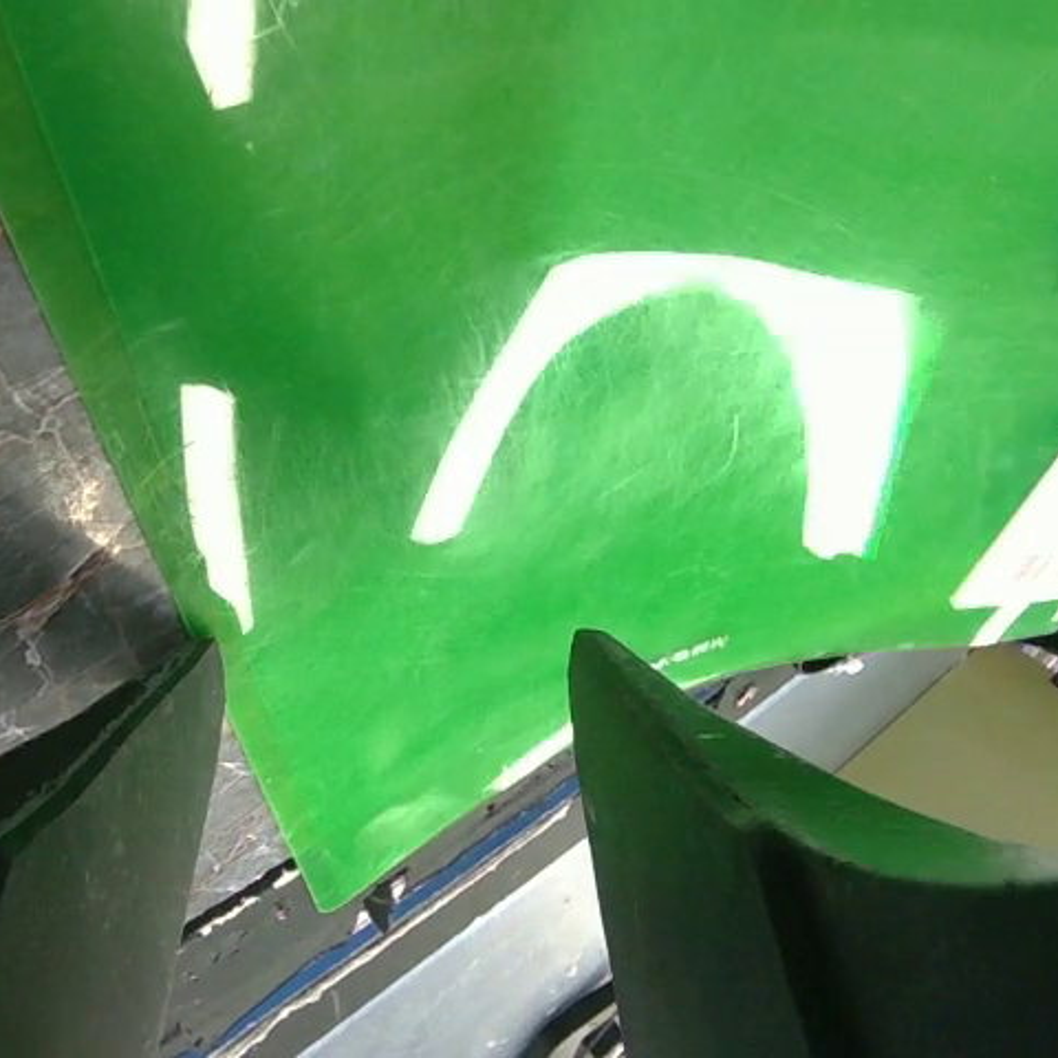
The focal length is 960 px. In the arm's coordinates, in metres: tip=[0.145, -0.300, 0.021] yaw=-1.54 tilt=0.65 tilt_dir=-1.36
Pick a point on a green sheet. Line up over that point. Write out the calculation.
Green sheet: pixel (576, 340)
Where the gripper would land: (345, 605)
Error right in the picture ≈ 0.036 m
Error up in the picture ≈ 0.041 m
Picture right, in the arm's axes = (cos(yaw), sin(yaw)) = (cos(-1.54), sin(-1.54)) = (0.031, -1.000)
Picture up, in the arm's axes = (-sin(yaw), cos(yaw)) = (1.000, 0.031)
Move = error right × picture right + error up × picture up = 0.036 × (0.031, -1.000) + 0.041 × (1.000, 0.031) = (0.042, -0.035) m
Target = tip + move = (0.145, -0.300) + (0.042, -0.035) = (0.187, -0.335) m
Length of the move = √(0.042² + (-0.035)²) = 0.055 m
Lined up already (within 0.02 m)? 0.055 ≥ 0.02, so no
